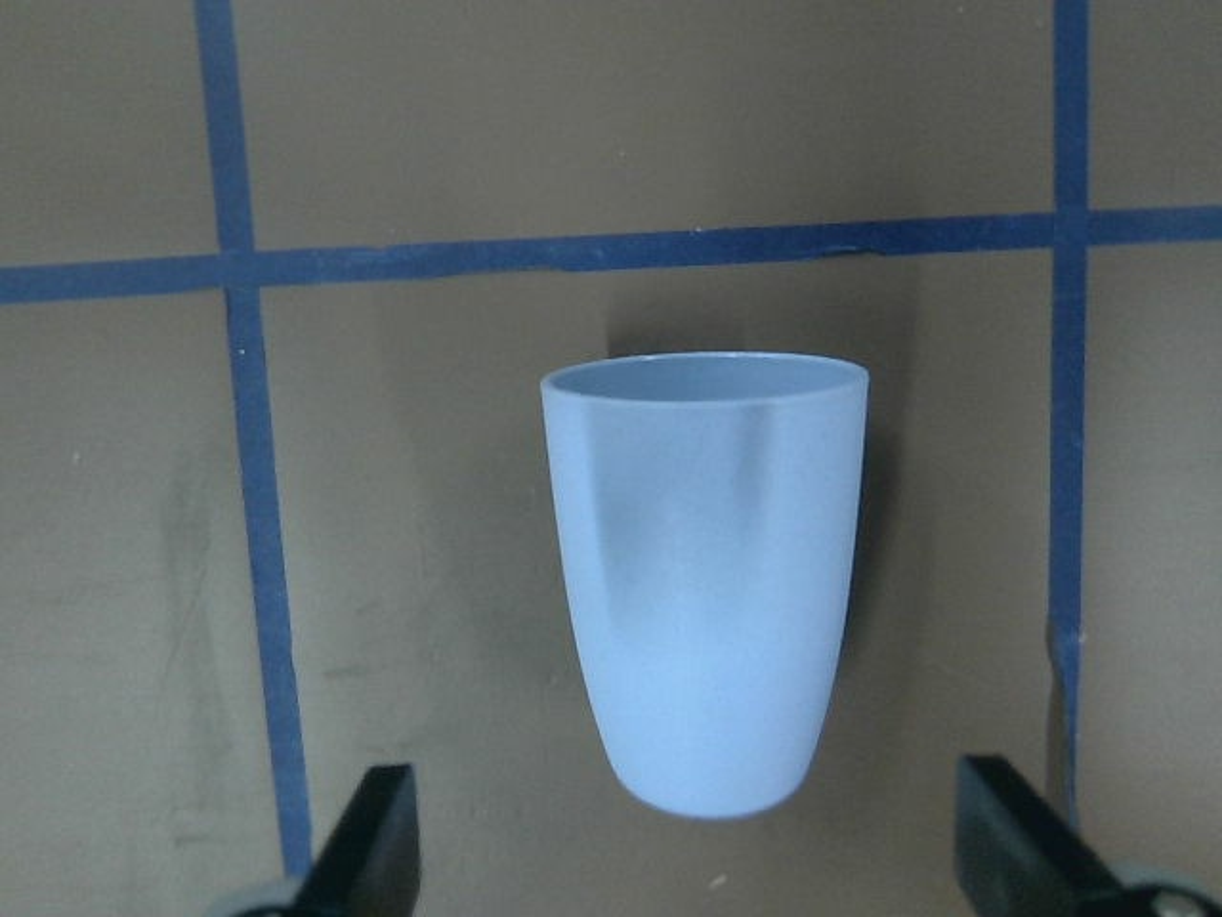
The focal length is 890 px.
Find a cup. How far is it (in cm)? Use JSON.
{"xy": [707, 469], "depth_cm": 18.3}
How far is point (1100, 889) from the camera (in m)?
0.109
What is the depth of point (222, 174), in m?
0.243
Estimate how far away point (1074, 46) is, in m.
0.244
